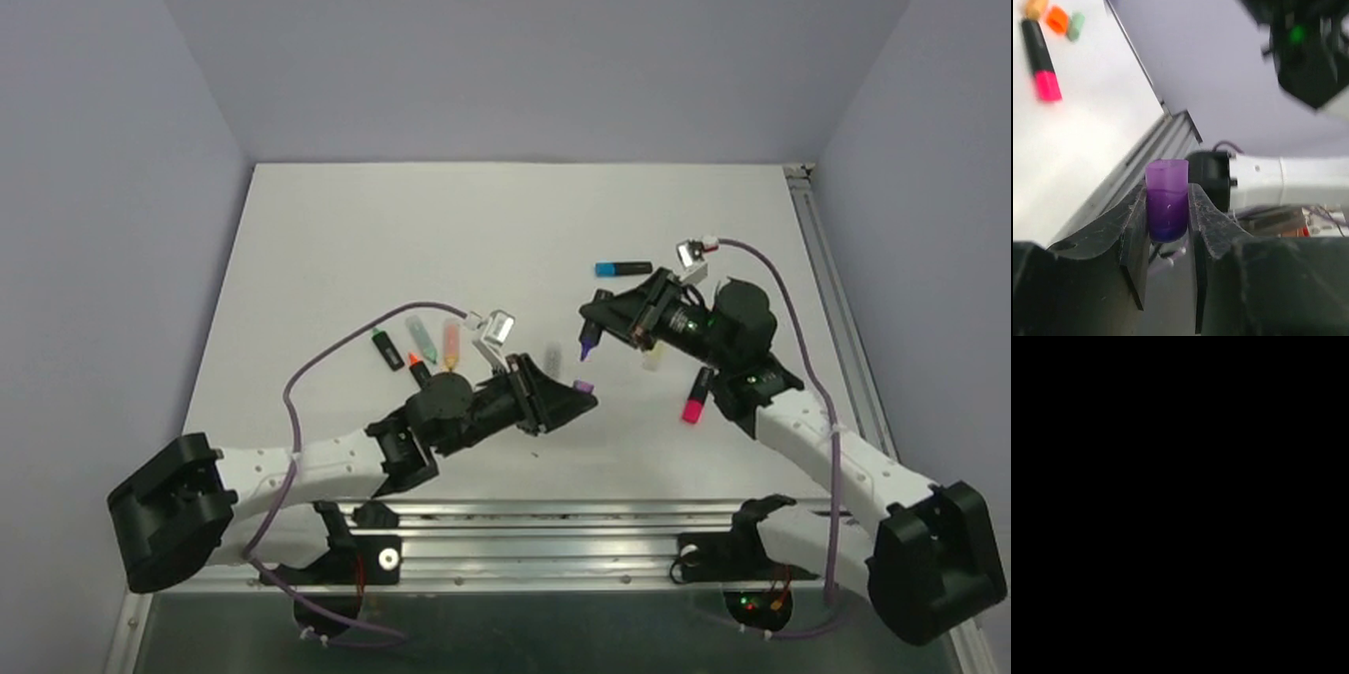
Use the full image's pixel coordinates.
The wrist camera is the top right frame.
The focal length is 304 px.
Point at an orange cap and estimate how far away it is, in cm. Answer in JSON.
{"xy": [1057, 18], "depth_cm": 40.9}
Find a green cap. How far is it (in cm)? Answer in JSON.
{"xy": [1076, 26], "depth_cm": 43.0}
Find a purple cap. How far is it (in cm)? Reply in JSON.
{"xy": [1166, 216], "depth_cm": 12.1}
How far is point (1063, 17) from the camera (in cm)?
41.9
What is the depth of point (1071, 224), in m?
0.35
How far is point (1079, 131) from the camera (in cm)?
40.2
